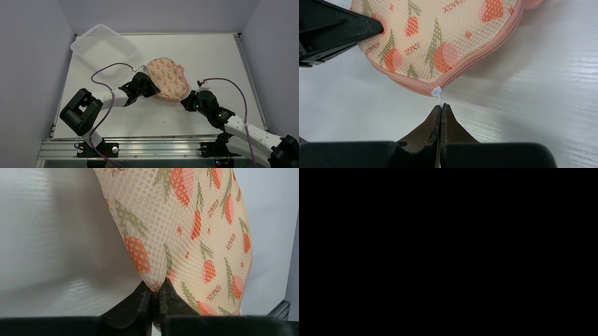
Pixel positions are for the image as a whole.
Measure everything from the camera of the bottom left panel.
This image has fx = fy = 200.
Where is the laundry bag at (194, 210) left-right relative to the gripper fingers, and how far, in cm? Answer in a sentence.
With respect to the gripper tips, the lateral displacement of the laundry bag at (194, 210) is 3.0 cm right.
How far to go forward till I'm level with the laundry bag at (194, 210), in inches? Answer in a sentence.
Along where the gripper points, the separation between its tips and the laundry bag at (194, 210) is 2.1 in.
